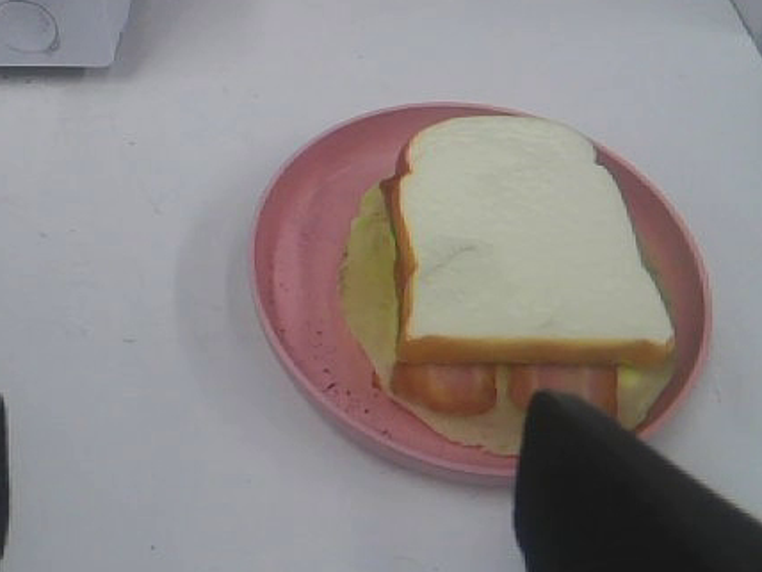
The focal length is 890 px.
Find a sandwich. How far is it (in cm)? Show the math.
Pixel: (497, 282)
Endpoints: (361, 345), (635, 234)
Size in pixels = sqrt((635 - 361)**2 + (345 - 234)**2) = 296 px
True size ~ 12.9 cm
Distance = focal length * true size / size in pixels = 890 * 12.9 / 296 = 38.8 cm
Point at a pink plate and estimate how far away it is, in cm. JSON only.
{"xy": [310, 198], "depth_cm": 46.2}
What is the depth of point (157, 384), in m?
0.41
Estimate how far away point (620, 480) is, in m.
0.09
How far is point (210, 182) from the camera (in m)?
0.49
